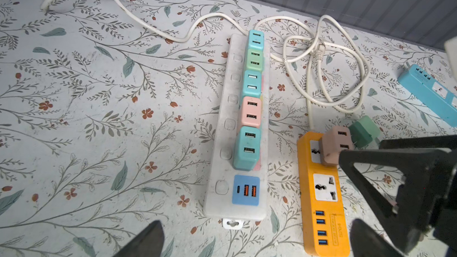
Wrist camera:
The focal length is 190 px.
> Where is the orange power strip at (326,238) vertically relative to where my hand is pointing, in the wrist camera image? Answer in a sentence.
Go 0.141 meters down.
> Do I correct left or right to get aligned with the white power strip at (220,207)? Tell me briefly.
Going by the photo, left.
> Guess how far the white power strip at (220,207) is from the lens. Tell me briefly.
Approximately 0.225 meters.
